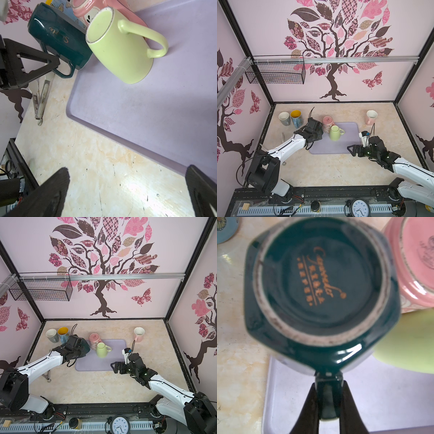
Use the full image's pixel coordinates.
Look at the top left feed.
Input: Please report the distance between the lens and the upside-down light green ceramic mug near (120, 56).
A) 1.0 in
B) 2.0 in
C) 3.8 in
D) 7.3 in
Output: D
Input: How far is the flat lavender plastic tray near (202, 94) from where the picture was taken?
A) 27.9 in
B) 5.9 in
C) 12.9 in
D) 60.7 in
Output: B
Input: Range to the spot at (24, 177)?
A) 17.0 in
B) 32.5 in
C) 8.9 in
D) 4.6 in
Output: A
